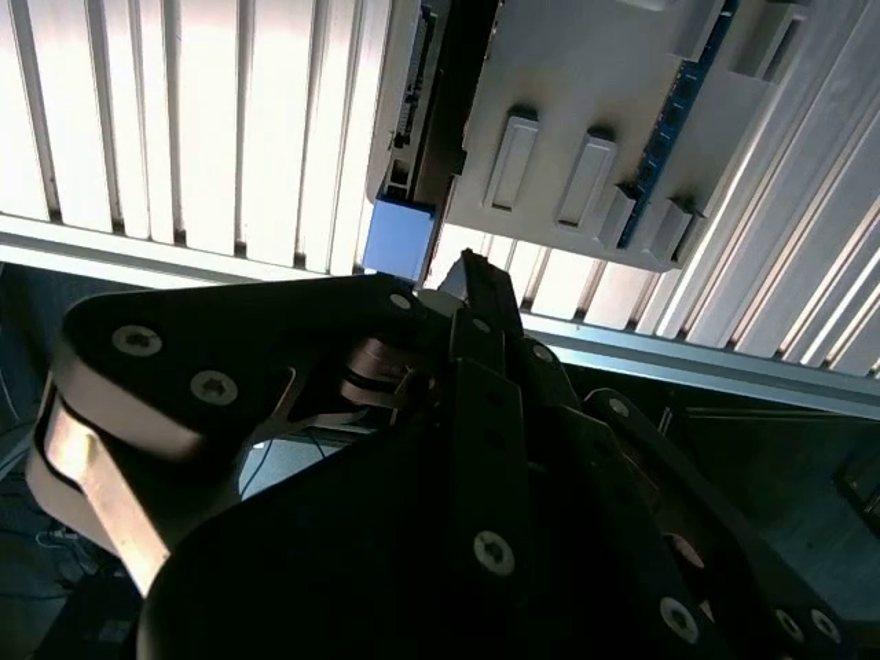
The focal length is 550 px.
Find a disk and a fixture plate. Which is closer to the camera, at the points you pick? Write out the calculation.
Disk: at (398, 237), depth ≈ 18.7 cm
Fixture plate: at (590, 110), depth ≈ 30.5 cm
Comparison: 18.7 < 30.5
Answer: disk
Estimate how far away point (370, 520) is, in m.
0.070
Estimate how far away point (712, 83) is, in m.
0.297
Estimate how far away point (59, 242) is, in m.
0.363
